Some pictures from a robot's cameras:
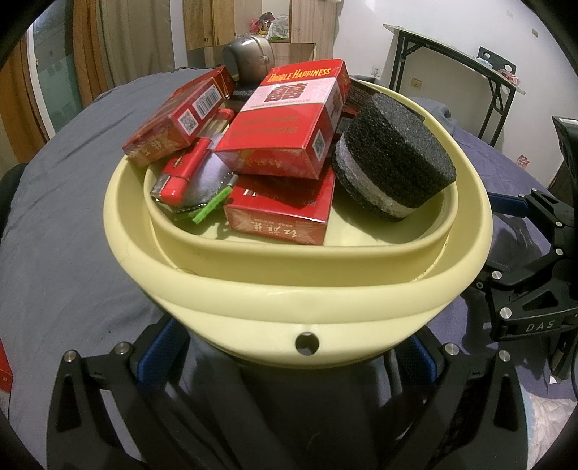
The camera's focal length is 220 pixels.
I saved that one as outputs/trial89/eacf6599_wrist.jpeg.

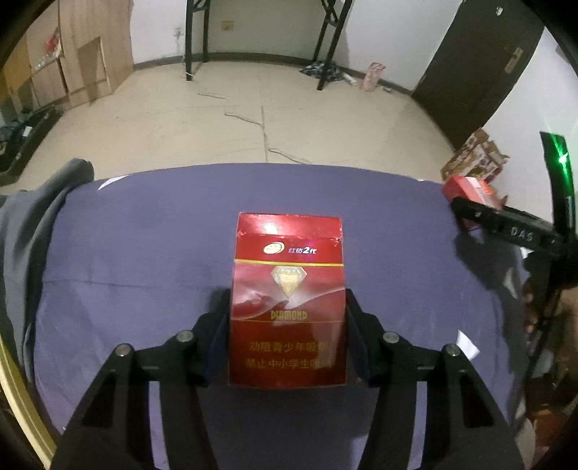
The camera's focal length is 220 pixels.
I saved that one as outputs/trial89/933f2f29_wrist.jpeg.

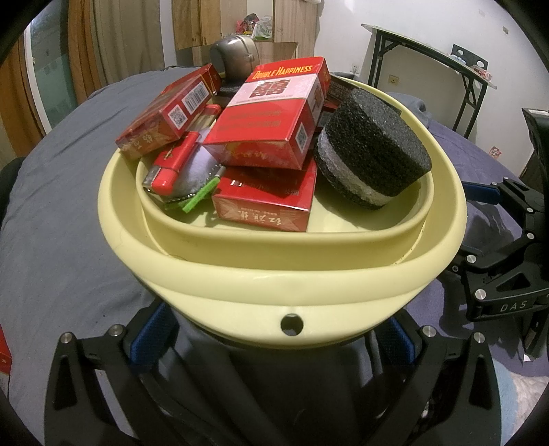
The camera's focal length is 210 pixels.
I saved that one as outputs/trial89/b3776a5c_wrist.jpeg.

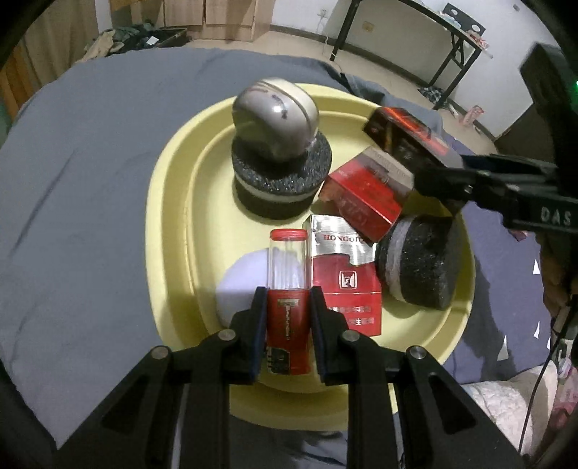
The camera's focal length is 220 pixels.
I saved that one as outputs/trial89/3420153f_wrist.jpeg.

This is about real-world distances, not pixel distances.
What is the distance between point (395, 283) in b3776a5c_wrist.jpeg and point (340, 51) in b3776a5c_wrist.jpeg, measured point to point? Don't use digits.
two hundred eleven centimetres
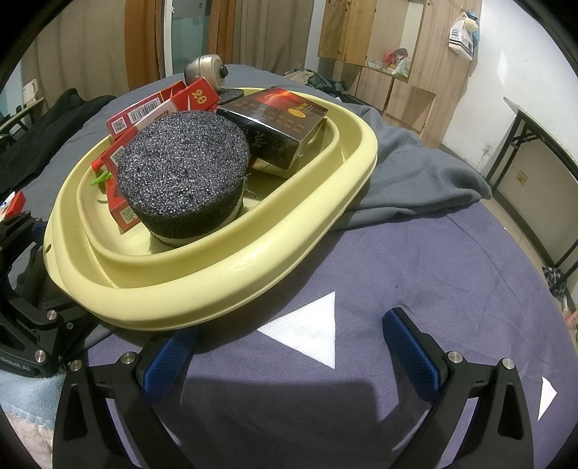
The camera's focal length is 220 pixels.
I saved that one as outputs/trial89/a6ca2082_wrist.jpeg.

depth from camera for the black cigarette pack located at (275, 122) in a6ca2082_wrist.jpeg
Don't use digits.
thirteen centimetres
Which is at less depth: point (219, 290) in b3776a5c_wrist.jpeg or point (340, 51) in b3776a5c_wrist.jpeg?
point (219, 290) in b3776a5c_wrist.jpeg
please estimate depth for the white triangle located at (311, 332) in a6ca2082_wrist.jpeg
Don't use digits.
eleven centimetres
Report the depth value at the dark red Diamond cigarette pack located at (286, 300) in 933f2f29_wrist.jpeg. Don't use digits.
ten centimetres
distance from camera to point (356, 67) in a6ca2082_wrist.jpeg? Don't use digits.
one hundred forty centimetres
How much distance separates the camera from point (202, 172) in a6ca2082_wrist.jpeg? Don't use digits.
ten centimetres
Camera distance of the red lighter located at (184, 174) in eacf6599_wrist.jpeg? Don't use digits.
sixteen centimetres
